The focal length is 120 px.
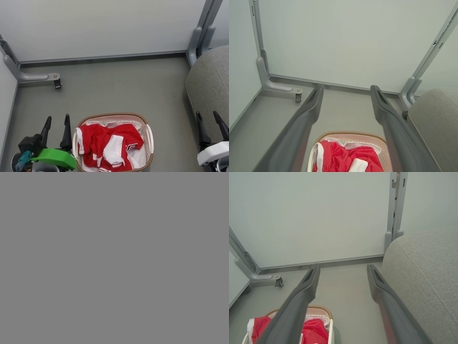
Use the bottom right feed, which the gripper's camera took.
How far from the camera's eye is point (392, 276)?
40.1 cm

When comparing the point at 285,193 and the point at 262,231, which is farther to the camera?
the point at 262,231

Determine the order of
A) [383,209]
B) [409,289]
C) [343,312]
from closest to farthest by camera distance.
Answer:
[409,289], [343,312], [383,209]

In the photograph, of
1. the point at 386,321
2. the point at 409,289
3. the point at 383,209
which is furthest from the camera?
the point at 383,209

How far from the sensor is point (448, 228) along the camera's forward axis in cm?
39.7

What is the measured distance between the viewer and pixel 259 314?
62.7 centimetres

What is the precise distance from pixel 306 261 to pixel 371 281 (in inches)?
31.08

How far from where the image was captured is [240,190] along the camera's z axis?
563mm

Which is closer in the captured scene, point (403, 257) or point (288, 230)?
point (403, 257)

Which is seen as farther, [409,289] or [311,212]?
[311,212]

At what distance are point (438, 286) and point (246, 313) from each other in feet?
2.954

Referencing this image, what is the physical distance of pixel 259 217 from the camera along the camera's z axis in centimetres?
64.8

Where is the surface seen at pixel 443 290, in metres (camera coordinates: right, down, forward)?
(0.203, 0.066, 0.239)

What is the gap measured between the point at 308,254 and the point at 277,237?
217mm

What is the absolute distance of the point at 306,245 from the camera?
0.756m

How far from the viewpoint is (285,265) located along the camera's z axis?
2.778 feet

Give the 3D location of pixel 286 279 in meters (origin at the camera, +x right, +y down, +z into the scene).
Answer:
(-0.411, 0.157, 0.832)

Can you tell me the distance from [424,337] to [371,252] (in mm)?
753

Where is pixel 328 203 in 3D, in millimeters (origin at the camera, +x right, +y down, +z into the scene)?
(-81, -289, 618)

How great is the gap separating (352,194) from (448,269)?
51.8 centimetres

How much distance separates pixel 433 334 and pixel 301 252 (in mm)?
750

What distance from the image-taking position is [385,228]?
0.694m

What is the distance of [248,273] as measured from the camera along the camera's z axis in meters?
0.722
